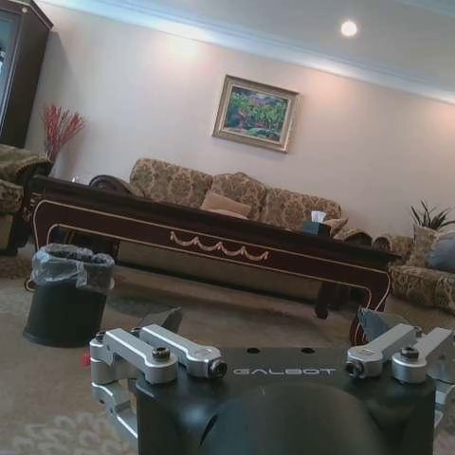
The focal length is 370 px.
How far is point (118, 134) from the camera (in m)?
3.81
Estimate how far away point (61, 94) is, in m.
3.76
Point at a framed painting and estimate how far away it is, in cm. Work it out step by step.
Position in the image: (256, 111)
Opposite edges: (219, 105), (293, 122)
Apparent size = √((293 − 219)² + (122 − 105)²) = 76 px
True size ≈ 79.8 cm
Depth = focal length × true size / apparent size = 370 × 79.8 / 76 = 388.5 cm
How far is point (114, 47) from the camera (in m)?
3.81
